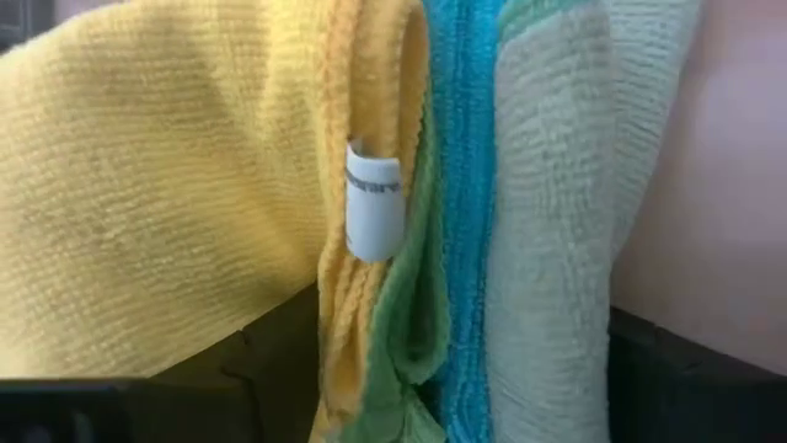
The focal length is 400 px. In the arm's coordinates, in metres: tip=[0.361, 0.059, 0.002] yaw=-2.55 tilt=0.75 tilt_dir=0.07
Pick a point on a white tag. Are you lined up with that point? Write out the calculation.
White tag: at (373, 202)
Where the gripper would land if lowered straight down: (433, 291)
Offset right in the picture: about 0.012 m (measured parallel to the ground, though from here the point appears left of the landing spot)
Offset up in the picture: about 0.023 m
Picture right, in the arm's axes = (cos(yaw), sin(yaw)) = (cos(-2.55), sin(-2.55)) = (-0.830, -0.558)
Picture up, in the arm's axes = (-sin(yaw), cos(yaw)) = (0.558, -0.830)
Move = offset right * picture right + offset up * picture up = 0.012 * (-0.830, -0.558) + 0.023 * (0.558, -0.830) = (0.003, -0.026) m
New position = tip + move = (0.361, 0.059) + (0.003, -0.026) = (0.364, 0.033) m
Length of the move = sqrt(0.003^2 + (-0.026)^2) = 0.026 m
Lined up (within 0.02 m)? 0.026 >= 0.02, so no
